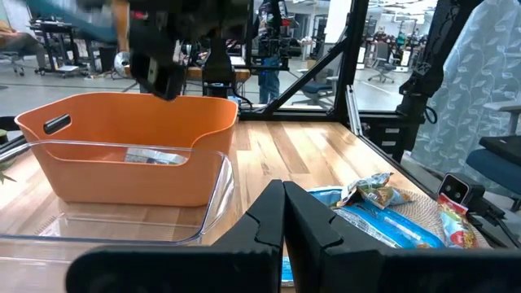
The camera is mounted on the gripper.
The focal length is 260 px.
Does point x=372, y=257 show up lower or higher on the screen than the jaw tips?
Point x=372, y=257 is lower in the photo.

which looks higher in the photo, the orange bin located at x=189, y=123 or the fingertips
The orange bin located at x=189, y=123 is higher in the photo.

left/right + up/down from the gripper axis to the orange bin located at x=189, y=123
Go 0.154m left and 0.071m down.

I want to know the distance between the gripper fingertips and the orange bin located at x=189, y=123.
The fingertips are 0.434m from the orange bin.

